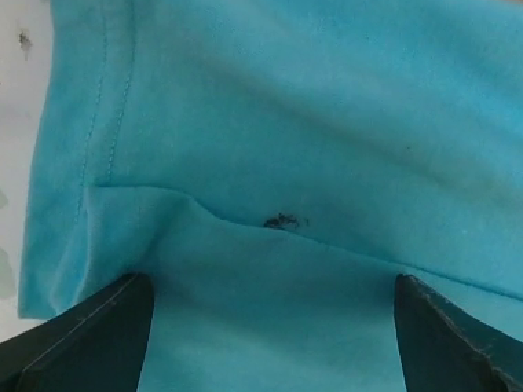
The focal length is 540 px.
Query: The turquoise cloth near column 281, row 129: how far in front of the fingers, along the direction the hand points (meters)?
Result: About 0.027 m, forward only.
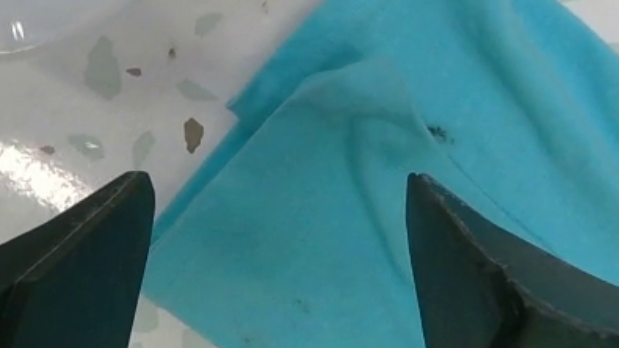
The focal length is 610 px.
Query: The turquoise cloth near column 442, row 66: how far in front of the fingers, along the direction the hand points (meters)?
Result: About 0.078 m, forward only.
